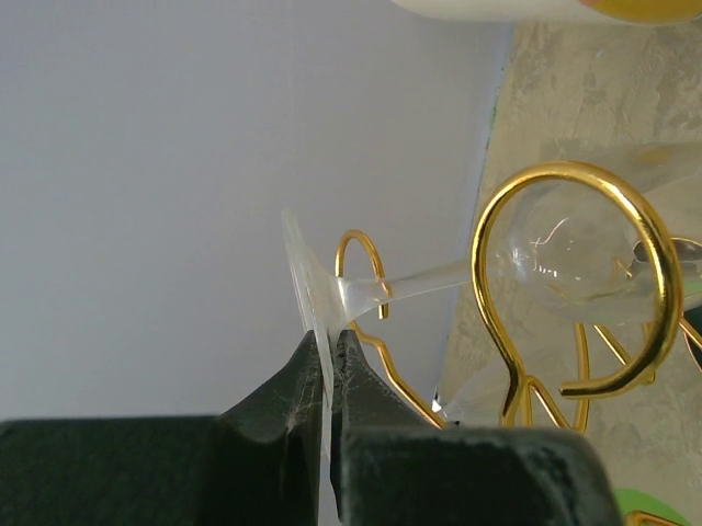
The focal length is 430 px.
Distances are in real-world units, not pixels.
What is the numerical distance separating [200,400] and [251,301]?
5.83 inches

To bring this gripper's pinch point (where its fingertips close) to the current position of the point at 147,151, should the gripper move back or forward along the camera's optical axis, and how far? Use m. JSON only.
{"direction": "forward", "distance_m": 0.231}

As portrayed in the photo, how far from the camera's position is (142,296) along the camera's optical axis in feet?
1.44

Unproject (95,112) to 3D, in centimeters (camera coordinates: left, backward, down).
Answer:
(21.6, -35.0, -12.8)

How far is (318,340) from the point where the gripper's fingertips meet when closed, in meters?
0.02

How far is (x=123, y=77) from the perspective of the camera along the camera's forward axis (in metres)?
0.35

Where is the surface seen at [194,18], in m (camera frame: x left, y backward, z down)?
(0.133, -0.348, -0.205)

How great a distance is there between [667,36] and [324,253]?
1.210 ft

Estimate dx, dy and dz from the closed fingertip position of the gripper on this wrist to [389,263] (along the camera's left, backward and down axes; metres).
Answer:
(-0.052, -0.408, -0.029)

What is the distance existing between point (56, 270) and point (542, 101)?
50.2 centimetres

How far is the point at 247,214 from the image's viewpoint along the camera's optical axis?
44.5cm

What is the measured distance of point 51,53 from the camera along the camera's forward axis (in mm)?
321

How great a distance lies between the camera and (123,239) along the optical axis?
405 millimetres

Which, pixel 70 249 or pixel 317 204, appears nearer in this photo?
pixel 70 249

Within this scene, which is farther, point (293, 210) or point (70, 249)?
point (293, 210)

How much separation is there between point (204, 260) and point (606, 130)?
0.41 m

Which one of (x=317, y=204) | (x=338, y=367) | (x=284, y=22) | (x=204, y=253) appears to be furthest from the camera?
(x=317, y=204)

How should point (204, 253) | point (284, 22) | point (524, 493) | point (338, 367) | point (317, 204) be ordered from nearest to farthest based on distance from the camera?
point (524, 493)
point (338, 367)
point (284, 22)
point (204, 253)
point (317, 204)

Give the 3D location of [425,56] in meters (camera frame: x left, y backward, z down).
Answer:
(-0.072, -0.445, -0.221)

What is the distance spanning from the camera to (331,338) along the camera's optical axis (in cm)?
12.9

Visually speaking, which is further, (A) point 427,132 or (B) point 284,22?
(A) point 427,132

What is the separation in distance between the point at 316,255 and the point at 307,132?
0.469ft

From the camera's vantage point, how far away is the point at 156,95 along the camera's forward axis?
1.188ft

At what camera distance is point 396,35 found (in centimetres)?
42.3

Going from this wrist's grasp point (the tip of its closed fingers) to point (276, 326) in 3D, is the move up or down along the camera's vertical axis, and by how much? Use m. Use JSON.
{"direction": "down", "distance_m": 0.048}

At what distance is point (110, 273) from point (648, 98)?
505 mm

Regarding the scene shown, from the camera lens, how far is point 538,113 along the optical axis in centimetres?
44.0
